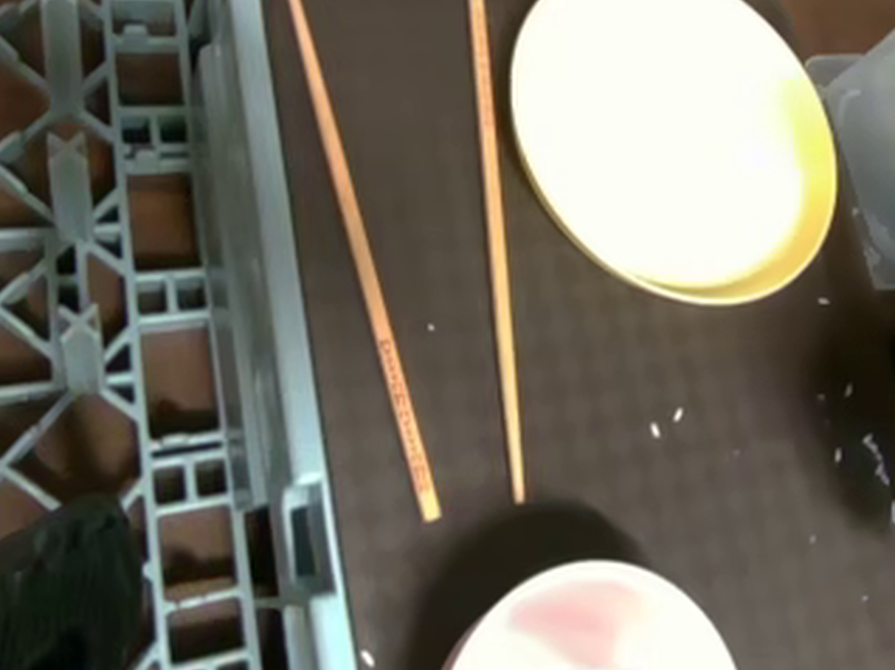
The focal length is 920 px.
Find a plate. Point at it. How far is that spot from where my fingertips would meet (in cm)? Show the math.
Where the fingertips would meet: pixel (521, 550), depth ≈ 9.5 cm
Plate: pixel (676, 144), depth ≈ 46.6 cm
Ahead = object depth − fingertip depth = 46.6 − 9.5 = 37.1 cm
Right of the fingertips ≈ 7.5 cm
Down from the fingertips ≈ -7.5 cm
Total distance = √(ahead² + right² + down²) = √(37.1² + 7.5² + (-7.5)²) = 38.6 cm
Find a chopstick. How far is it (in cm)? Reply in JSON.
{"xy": [302, 26], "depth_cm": 40.3}
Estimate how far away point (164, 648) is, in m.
0.295
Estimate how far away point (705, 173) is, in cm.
46.8
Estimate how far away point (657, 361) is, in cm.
42.1
